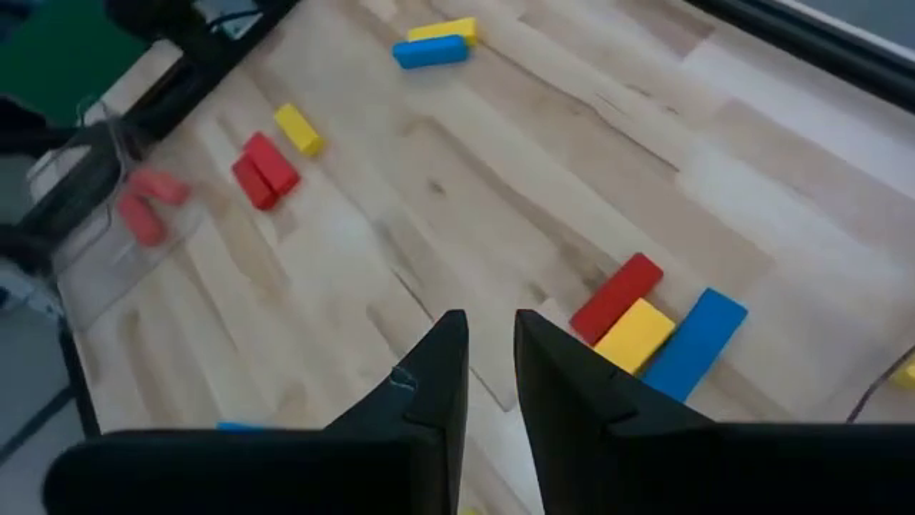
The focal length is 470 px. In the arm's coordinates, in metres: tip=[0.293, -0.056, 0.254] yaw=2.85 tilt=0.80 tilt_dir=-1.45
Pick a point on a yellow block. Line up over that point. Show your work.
Yellow block: at (639, 331)
Where the gripper would land: (610, 397)
Offset right in the picture ≈ 0.026 m
Offset up in the picture ≈ 0.041 m
Picture right, in the arm's axes = (cos(yaw), sin(yaw)) = (cos(2.85), sin(2.85)) = (-0.958, 0.287)
Picture up, in the arm's axes = (-sin(yaw), cos(yaw)) = (-0.287, -0.958)
Move = offset right × picture right + offset up × picture up = 0.026 × (-0.958, 0.287) + 0.041 × (-0.287, -0.958) = (-0.037, -0.032) m
Goal = tip + move = (0.293, -0.056) + (-0.037, -0.032) = (0.256, -0.088) m
Length of the move = √((-0.037)² + (-0.032)²) = 0.049 m
Lined up already (within 0.02 m)? 0.049 ≥ 0.02, so no
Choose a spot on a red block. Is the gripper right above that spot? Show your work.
Red block: at (626, 286)
Where the gripper would land: (610, 397)
Offset right in the picture ≈ 0.022 m
Offset up in the picture ≈ 0.077 m
Picture right, in the arm's axes = (cos(yaw), sin(yaw)) = (cos(2.85), sin(2.85)) = (-0.958, 0.287)
Picture up, in the arm's axes = (-sin(yaw), cos(yaw)) = (-0.287, -0.958)
Move = offset right × picture right + offset up × picture up = 0.022 × (-0.958, 0.287) + 0.077 × (-0.287, -0.958) = (-0.043, -0.067) m
Goal = tip + move = (0.293, -0.056) + (-0.043, -0.067) = (0.250, -0.123) m
Length of the move = √((-0.043)² + (-0.067)²) = 0.080 m
Lined up (within 0.02 m)? 0.080 ≥ 0.02, so no
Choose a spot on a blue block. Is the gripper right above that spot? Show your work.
Blue block: at (684, 359)
Where the gripper would land: (610, 397)
Offset right in the picture ≈ 0.052 m
Offset up in the picture ≈ 0.023 m
Picture right, in the arm's axes = (cos(yaw), sin(yaw)) = (cos(2.85), sin(2.85)) = (-0.958, 0.287)
Picture up, in the arm's axes = (-sin(yaw), cos(yaw)) = (-0.287, -0.958)
Move = offset right × picture right + offset up × picture up = 0.052 × (-0.958, 0.287) + 0.023 × (-0.287, -0.958) = (-0.056, -0.007) m
Goal = tip + move = (0.293, -0.056) + (-0.056, -0.007) = (0.237, -0.063) m
Length of the move = √((-0.056)² + (-0.007)²) = 0.056 m
Lined up (within 0.02 m)? 0.056 ≥ 0.02, so no
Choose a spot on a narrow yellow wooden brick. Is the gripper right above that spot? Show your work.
Narrow yellow wooden brick: at (462, 27)
Where the gripper would land: (610, 397)
Offset right in the picture ≈ -0.101 m
Offset up in the picture ≈ 0.361 m
Picture right, in the arm's axes = (cos(yaw), sin(yaw)) = (cos(2.85), sin(2.85)) = (-0.958, 0.287)
Picture up, in the arm's axes = (-sin(yaw), cos(yaw)) = (-0.287, -0.958)
Move = offset right × picture right + offset up × picture up = -0.101 × (-0.958, 0.287) + 0.361 × (-0.287, -0.958) = (-0.007, -0.375) m
Goal = tip + move = (0.293, -0.056) + (-0.007, -0.375) = (0.286, -0.431) m
Length of the move = √((-0.007)² + (-0.375)²) = 0.375 m
Lined up (within 0.02 m)? 0.375 ≥ 0.02, so no
